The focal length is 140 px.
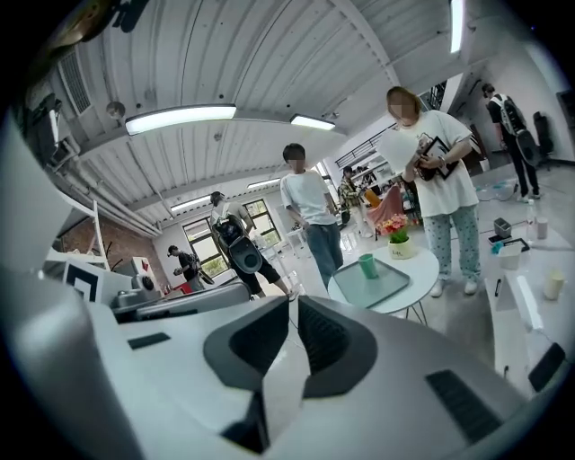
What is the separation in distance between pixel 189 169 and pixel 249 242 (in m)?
2.196

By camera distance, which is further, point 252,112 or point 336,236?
point 252,112

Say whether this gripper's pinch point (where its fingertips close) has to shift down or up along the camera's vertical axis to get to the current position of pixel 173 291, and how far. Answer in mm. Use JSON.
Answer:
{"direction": "down", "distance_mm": 1483}

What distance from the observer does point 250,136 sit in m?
2.265

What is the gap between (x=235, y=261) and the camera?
1516 mm

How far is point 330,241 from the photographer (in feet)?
3.902

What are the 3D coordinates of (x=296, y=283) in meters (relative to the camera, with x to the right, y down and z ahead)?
(0.114, 0.955, 2.268)

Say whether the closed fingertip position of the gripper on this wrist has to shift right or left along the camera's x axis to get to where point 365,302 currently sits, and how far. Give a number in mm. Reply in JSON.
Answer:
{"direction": "right", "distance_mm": 260}

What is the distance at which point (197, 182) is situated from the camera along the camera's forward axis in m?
2.817

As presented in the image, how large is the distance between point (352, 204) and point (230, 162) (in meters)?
2.867

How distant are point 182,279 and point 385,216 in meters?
5.708

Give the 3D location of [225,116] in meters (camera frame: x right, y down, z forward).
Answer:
(-0.782, -1.349, 1.257)

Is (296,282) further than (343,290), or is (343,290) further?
(296,282)

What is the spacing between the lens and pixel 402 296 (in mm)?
325

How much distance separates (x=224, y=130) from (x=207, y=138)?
303mm

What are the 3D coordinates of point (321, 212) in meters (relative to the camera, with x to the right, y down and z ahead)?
(0.262, -0.139, 1.133)

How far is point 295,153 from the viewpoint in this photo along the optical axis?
1086mm

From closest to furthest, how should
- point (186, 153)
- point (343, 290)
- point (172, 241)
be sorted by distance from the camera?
point (343, 290) → point (186, 153) → point (172, 241)

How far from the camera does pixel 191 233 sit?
4.143 m

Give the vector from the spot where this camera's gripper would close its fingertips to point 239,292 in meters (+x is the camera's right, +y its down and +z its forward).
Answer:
(-0.040, 0.005, 0.007)

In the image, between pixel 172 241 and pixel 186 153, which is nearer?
pixel 186 153

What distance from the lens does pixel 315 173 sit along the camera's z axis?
1255mm

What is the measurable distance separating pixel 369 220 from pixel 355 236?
32.24 inches

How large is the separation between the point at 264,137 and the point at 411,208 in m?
3.498

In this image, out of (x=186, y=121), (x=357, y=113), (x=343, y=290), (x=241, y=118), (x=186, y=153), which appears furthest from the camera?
(x=357, y=113)

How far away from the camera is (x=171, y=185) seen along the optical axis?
236.0 centimetres

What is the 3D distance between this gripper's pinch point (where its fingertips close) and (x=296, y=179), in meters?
1.178
